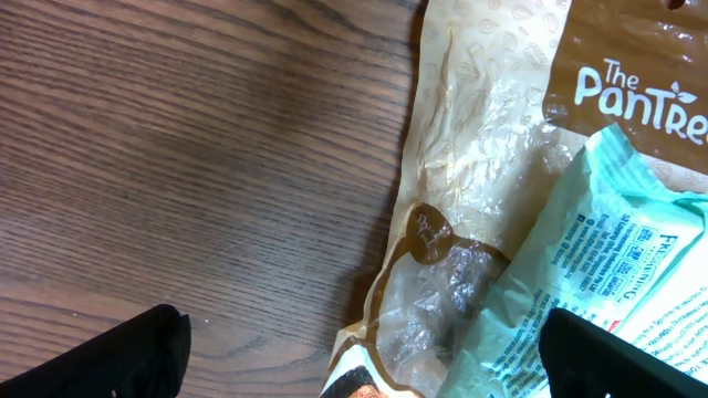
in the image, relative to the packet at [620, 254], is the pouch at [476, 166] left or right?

left

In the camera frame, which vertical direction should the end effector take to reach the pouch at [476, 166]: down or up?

up

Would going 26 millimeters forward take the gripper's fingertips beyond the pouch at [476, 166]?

nope

